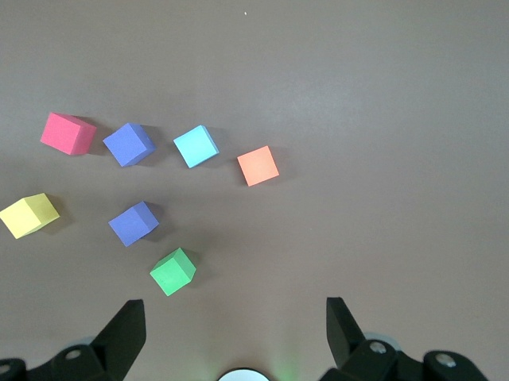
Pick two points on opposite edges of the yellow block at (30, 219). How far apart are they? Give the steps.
Physical size ~ 6.6 cm
Edge pixels: (19, 200), (37, 230)
Size in the image = sqrt((37 - 19)**2 + (230 - 200)**2) = 35 px
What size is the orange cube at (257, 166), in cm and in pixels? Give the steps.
Physical size ~ 6.1 cm
Edge pixels: (242, 172), (273, 160)
Size in the image = sqrt((273 - 242)**2 + (172 - 160)**2) = 33 px
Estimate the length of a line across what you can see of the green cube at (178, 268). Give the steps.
Physical size ~ 7.6 cm
Edge pixels: (158, 283), (189, 260)
Size in the image = sqrt((189 - 158)**2 + (283 - 260)**2) = 39 px
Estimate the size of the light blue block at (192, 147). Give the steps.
Physical size ~ 6.3 cm
Edge pixels: (182, 154), (211, 138)
Size in the image = sqrt((211 - 182)**2 + (154 - 138)**2) = 33 px
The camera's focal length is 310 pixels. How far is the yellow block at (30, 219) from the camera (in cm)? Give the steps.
Depth = focal length * physical size / size in the image = 310 * 6.6 / 35 = 58.5 cm
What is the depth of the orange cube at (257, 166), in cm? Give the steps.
Depth = focal length * physical size / size in the image = 310 * 6.1 / 33 = 57.3 cm
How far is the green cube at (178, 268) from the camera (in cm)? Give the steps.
Depth = focal length * physical size / size in the image = 310 * 7.6 / 39 = 60.4 cm
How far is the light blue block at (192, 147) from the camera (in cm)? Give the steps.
Depth = focal length * physical size / size in the image = 310 * 6.3 / 33 = 59.2 cm
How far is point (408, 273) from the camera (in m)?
0.677
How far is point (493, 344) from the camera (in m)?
0.704
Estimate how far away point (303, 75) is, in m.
0.610
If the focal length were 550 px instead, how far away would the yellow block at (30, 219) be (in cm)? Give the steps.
Depth = focal length * physical size / size in the image = 550 * 6.6 / 35 = 103.7 cm
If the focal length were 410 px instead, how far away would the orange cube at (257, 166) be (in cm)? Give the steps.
Depth = focal length * physical size / size in the image = 410 * 6.1 / 33 = 75.8 cm
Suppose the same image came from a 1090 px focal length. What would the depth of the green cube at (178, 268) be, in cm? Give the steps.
Depth = focal length * physical size / size in the image = 1090 * 7.6 / 39 = 212.4 cm
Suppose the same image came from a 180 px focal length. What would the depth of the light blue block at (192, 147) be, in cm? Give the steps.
Depth = focal length * physical size / size in the image = 180 * 6.3 / 33 = 34.4 cm
